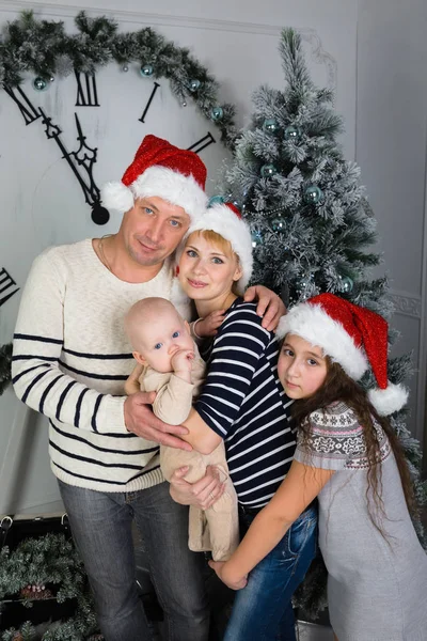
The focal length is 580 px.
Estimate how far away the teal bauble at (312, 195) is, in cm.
171.9
